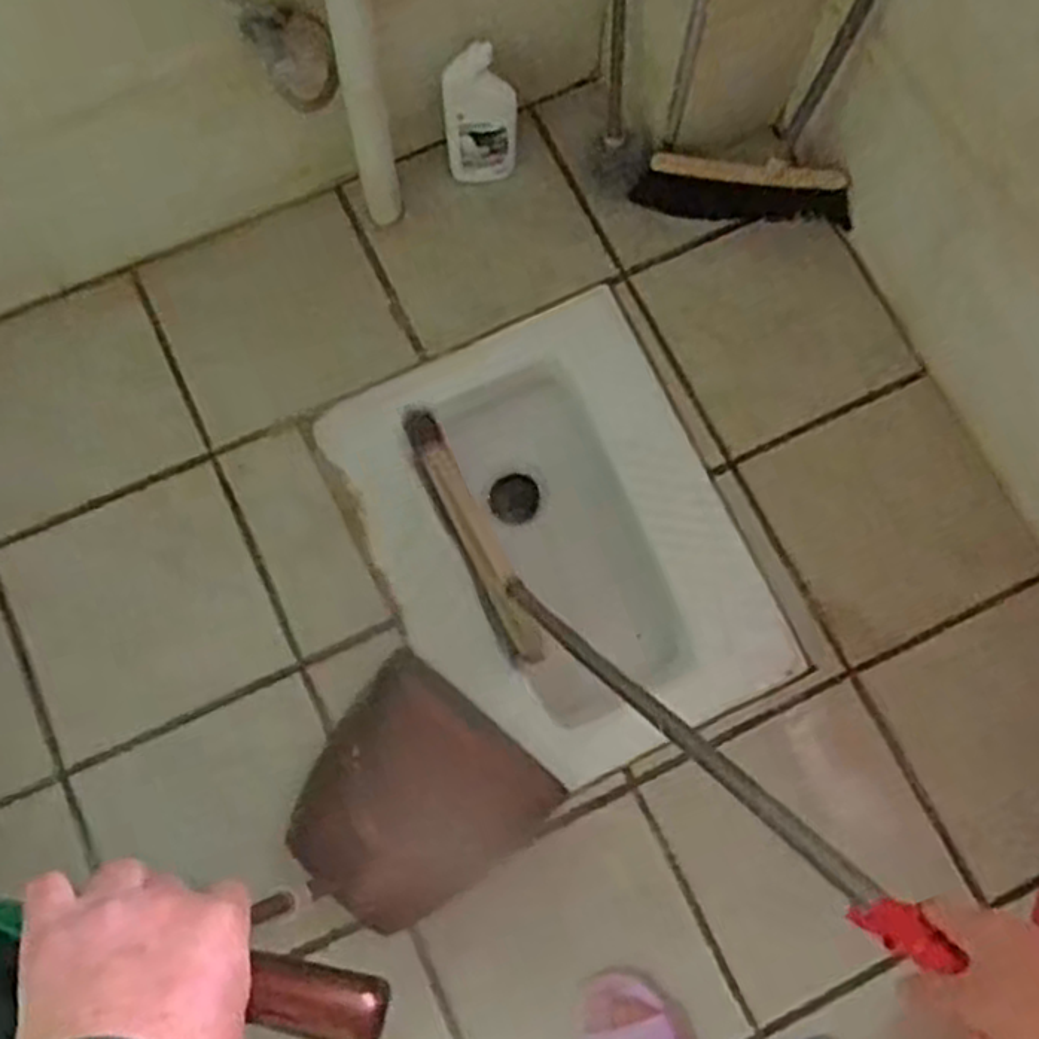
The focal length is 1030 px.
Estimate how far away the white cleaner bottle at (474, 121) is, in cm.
134.4
